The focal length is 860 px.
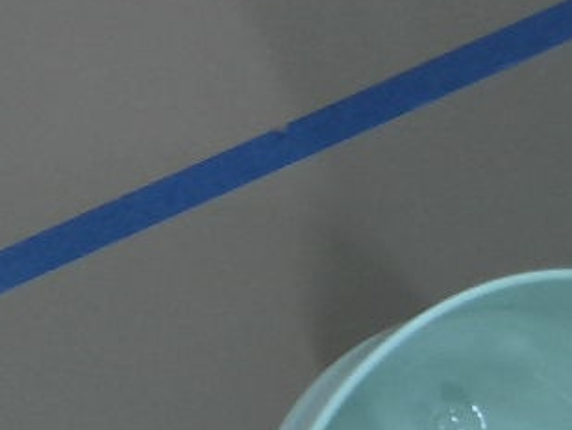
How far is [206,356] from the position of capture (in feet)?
0.754

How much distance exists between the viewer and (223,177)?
0.226m

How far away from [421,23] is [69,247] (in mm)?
110

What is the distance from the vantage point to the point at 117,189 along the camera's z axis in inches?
8.76

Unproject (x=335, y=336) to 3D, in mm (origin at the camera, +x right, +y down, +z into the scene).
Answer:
(13, 32, 234)

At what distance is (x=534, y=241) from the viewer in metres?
0.240

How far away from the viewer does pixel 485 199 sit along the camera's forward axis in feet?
0.777

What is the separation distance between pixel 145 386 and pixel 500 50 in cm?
13.0

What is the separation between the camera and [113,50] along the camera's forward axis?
21.9 centimetres

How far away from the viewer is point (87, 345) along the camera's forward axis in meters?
0.225

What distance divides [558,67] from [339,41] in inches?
2.33

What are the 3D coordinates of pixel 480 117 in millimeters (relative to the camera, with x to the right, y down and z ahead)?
(51, -26, 235)

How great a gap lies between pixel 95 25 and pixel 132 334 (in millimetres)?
82

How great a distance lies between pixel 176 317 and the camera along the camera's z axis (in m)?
0.228

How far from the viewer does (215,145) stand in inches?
8.86

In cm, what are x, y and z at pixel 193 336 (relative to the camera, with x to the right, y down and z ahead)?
(-2.5, 3.2, 22.9)

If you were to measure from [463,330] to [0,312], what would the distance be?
0.383 ft
